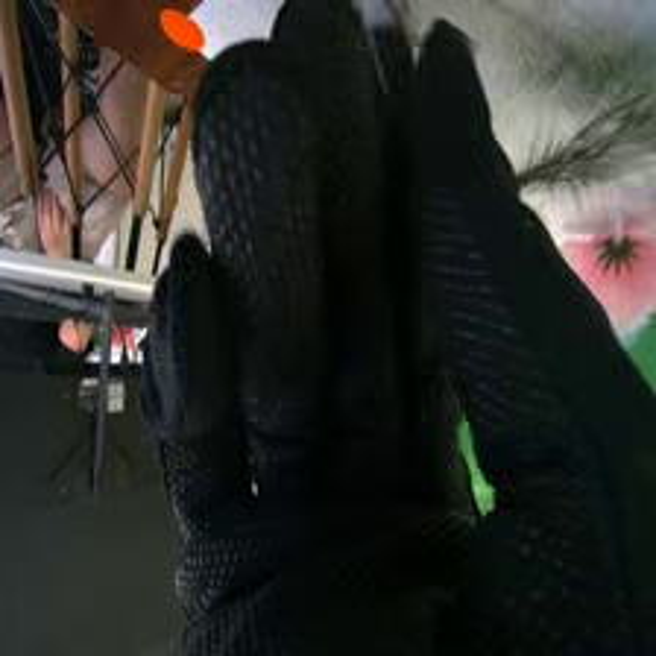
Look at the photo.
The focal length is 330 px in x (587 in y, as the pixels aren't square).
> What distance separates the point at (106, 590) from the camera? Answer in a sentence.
The camera is separated from the point at (106, 590) by 27.5 in.
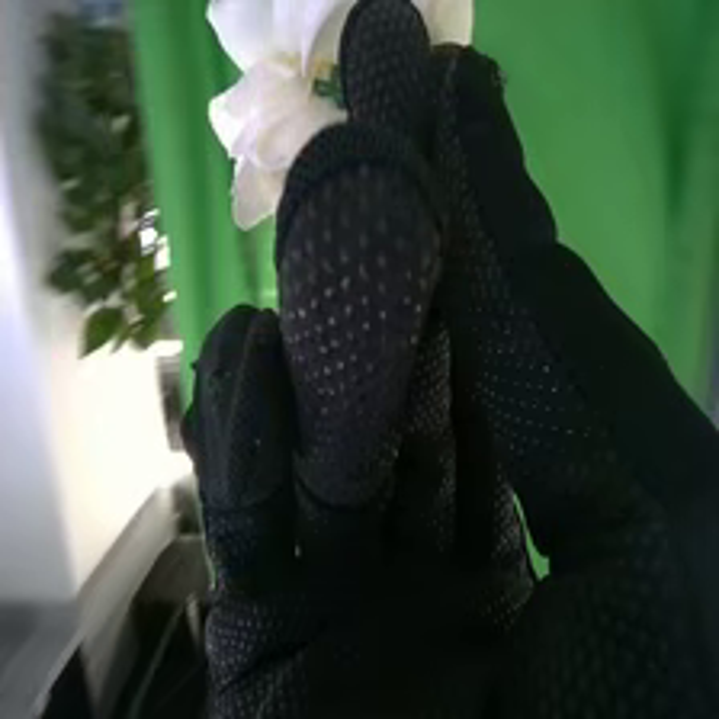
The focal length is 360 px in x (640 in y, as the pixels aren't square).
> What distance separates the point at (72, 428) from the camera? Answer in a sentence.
The camera is separated from the point at (72, 428) by 102.1 in.
